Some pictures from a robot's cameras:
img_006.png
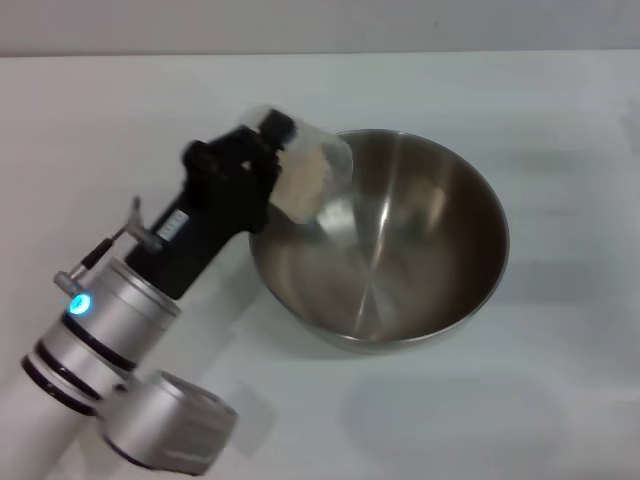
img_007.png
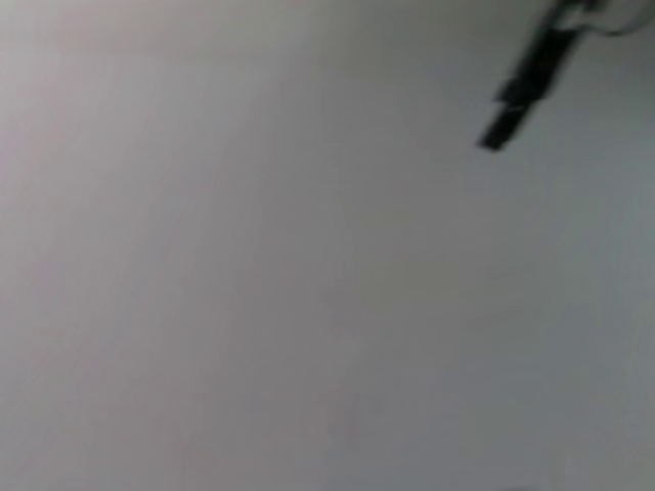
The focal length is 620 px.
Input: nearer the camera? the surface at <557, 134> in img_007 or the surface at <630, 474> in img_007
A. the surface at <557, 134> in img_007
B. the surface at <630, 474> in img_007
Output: B.
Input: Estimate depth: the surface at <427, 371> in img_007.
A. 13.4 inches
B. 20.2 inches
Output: B.
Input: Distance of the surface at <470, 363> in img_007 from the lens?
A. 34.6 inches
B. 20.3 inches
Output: B.
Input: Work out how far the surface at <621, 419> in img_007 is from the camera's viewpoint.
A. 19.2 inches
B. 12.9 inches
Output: A.
